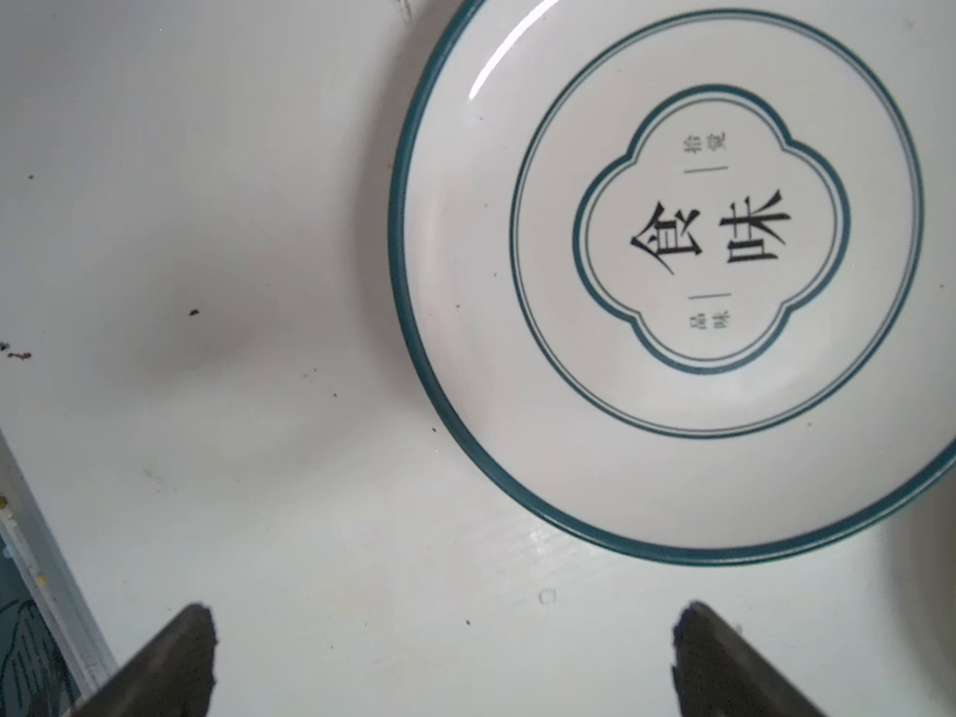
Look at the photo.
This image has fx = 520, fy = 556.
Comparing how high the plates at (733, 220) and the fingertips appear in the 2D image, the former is higher.
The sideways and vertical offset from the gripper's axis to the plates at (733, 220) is 3.5 inches to the right and 1.7 inches up.
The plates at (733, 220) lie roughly 5.3 inches from the fingertips.
